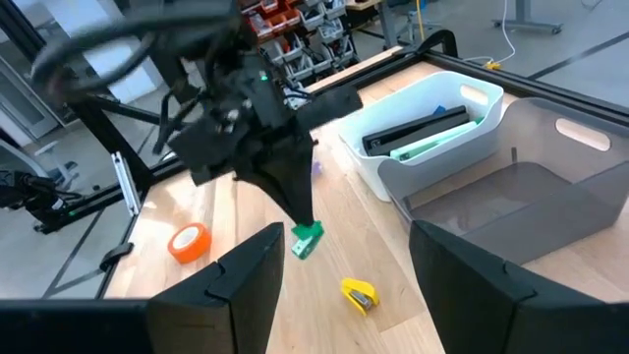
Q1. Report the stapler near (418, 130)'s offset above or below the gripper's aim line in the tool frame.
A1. 0.039 m down.

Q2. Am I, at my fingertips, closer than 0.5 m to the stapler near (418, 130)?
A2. Yes.

